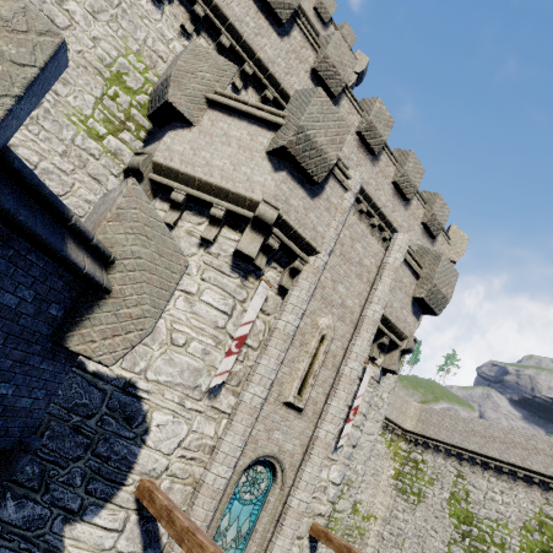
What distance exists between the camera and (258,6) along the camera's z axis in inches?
546

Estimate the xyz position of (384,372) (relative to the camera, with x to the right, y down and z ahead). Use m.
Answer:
(3.82, 3.40, 13.27)

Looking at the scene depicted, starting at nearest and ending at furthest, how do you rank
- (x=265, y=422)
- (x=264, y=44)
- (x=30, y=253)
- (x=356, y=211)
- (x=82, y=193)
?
(x=30, y=253) < (x=265, y=422) < (x=82, y=193) < (x=264, y=44) < (x=356, y=211)

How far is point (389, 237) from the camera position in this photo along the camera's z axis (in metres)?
18.3

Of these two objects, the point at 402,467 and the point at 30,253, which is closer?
the point at 30,253

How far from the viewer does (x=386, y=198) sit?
18.1 meters

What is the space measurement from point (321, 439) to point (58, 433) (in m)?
6.43

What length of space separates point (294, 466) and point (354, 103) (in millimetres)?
14047

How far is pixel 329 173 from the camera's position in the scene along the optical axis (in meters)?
10.8

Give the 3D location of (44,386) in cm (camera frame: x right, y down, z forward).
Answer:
(-283, 138, 488)

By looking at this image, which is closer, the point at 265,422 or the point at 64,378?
the point at 64,378

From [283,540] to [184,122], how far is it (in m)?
11.0

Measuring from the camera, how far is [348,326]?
11.9 metres

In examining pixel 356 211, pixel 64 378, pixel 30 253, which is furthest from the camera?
pixel 356 211

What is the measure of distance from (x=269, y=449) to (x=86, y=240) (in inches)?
296

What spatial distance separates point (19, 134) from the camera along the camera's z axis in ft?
32.8

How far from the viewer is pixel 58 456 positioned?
7.96 meters

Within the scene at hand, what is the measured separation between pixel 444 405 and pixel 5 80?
7925 cm

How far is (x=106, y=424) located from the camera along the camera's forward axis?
26.8 ft

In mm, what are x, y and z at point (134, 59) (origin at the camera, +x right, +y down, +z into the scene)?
(-3820, -5824, 11724)

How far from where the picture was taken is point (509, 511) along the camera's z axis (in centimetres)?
2490

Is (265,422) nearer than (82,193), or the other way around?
(265,422)

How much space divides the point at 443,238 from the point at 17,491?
813 inches
